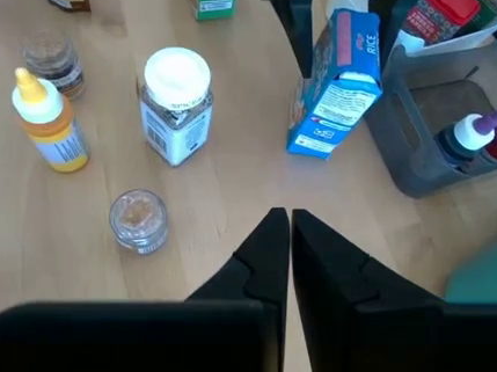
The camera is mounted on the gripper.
If this photo were mirrored by mistake, on which side of the white-capped jar at [174, 93] would the small jar at [51, 58] appear, left or right? right
If a finger tracing straight across the picture must touch the white-capped jar at [174, 93] before the yellow squeeze bottle at [43, 107], does it start from the right or left? right
Relative to the small jar at [51, 58], does the gripper go away from or toward it when sliding slightly left in the camera's view? toward
To centre the yellow squeeze bottle at [43, 107] in a zoomed-in view, which direction should the image itself be dragged, left or right? right
